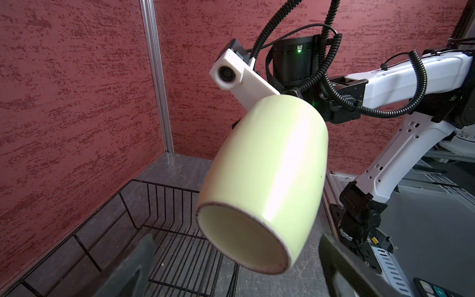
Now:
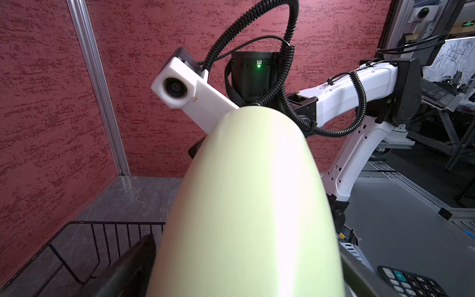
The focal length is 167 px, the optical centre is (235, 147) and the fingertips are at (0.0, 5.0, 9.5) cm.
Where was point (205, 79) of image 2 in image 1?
[251, 66]
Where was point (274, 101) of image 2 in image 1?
[315, 86]
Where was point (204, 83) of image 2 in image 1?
[250, 70]
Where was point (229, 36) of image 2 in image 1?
[274, 24]
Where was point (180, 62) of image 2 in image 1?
[232, 52]
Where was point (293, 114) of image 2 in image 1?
[336, 95]
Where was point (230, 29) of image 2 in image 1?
[275, 16]
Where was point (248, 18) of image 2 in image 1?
[292, 3]
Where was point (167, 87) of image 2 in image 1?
[220, 73]
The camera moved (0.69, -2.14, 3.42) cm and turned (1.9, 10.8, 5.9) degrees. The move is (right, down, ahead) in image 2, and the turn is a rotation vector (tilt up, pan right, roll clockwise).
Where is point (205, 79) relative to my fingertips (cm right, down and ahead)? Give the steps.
Same point in image 1: (251, 66)
Lens distortion: small, but non-square pixels can throw off triangulation
Depth ≈ 16.9 cm
Right of the camera ≈ -3.1 cm
Down from the camera ≈ -6.5 cm
From the fingertips = (right, down, depth) − fingertips = (-3.1, -6.5, 16.9) − (0.0, 5.0, 9.5) = (-3.1, -11.5, 7.4) cm
Would closing now pinch that exact spot? no
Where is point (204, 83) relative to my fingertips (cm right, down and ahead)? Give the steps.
Same point in image 1: (250, 70)
Lens distortion: small, but non-square pixels can throw off triangulation
Depth ≈ 15.9 cm
Right of the camera ≈ -3.0 cm
Down from the camera ≈ -5.7 cm
From the fingertips = (right, down, depth) − fingertips = (-3.0, -5.7, 15.9) − (0.0, 5.0, 9.5) = (-3.0, -10.7, 6.4) cm
Would closing now pinch that exact spot? no
